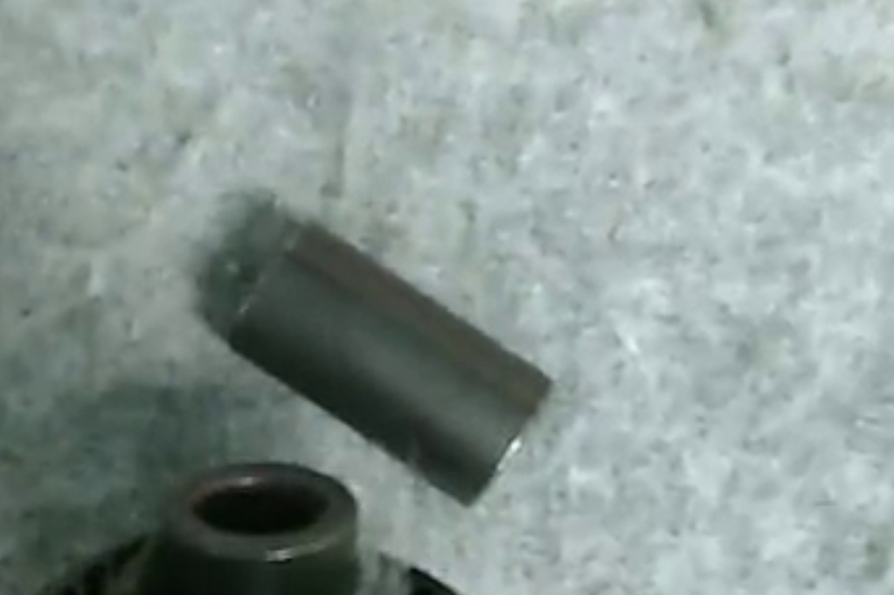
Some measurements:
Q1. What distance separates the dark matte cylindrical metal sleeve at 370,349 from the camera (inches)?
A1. 5.0 inches

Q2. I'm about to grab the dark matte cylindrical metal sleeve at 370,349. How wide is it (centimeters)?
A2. 1.6 centimeters

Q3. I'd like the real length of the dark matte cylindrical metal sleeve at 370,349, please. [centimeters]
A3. 3.3 centimeters

